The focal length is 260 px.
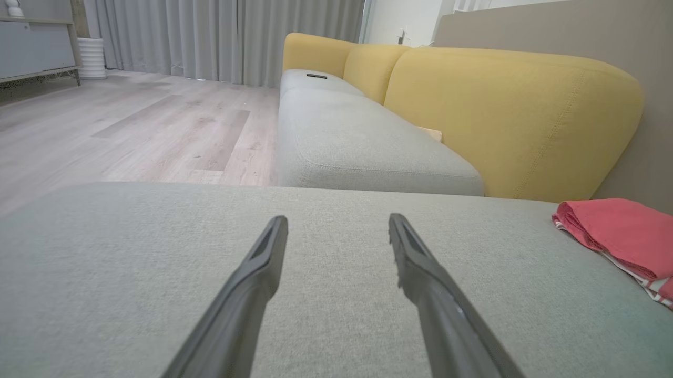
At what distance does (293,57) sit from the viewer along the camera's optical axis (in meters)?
2.547

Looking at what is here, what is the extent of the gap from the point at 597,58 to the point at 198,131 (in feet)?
6.160

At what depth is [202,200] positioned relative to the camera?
335mm

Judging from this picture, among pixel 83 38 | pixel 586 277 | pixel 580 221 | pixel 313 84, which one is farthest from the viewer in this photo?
pixel 83 38

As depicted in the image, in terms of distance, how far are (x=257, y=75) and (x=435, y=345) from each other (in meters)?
3.831

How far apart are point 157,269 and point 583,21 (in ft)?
4.289

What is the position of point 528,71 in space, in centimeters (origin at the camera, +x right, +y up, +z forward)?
(52.8, 35.5, 68.2)

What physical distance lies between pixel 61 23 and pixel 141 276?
2.914 m

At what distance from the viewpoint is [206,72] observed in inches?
126.14

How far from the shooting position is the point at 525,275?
0.282m

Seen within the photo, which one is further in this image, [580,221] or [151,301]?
[580,221]

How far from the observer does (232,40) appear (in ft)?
10.124

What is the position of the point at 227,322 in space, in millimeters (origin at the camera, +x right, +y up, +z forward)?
(-26, -30, 61)

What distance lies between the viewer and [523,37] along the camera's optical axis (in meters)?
1.018

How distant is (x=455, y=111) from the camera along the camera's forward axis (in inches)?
36.81

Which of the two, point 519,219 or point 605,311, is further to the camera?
point 519,219

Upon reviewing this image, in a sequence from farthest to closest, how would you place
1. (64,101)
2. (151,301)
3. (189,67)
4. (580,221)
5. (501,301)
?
1. (189,67)
2. (64,101)
3. (580,221)
4. (501,301)
5. (151,301)

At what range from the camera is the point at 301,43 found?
2484 mm

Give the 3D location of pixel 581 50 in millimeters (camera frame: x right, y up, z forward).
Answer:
(813, 496, 799)

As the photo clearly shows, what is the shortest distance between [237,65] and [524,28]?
3175mm

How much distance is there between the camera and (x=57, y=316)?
0.174 m

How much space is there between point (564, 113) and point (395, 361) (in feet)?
2.374

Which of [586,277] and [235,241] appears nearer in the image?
[235,241]
